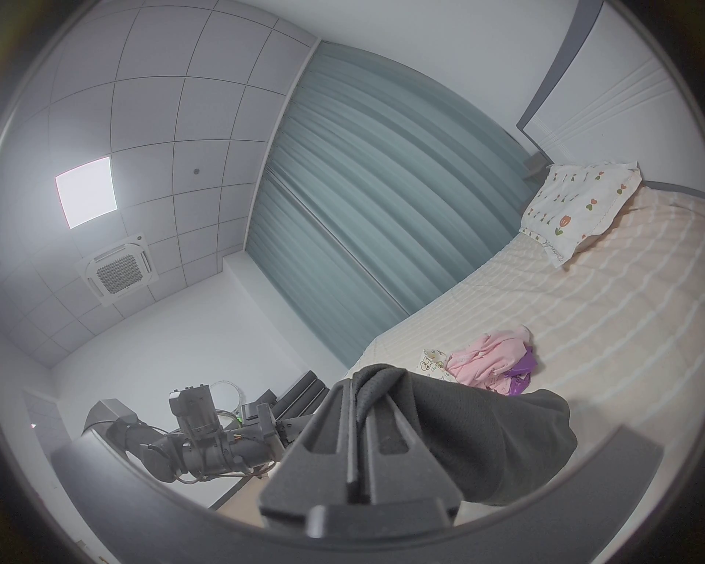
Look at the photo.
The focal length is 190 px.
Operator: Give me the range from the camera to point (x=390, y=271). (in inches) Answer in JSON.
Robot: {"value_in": 73.0}
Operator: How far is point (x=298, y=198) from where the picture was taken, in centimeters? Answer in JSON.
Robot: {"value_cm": 208.7}
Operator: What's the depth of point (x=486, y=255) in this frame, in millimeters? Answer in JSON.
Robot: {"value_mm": 1312}
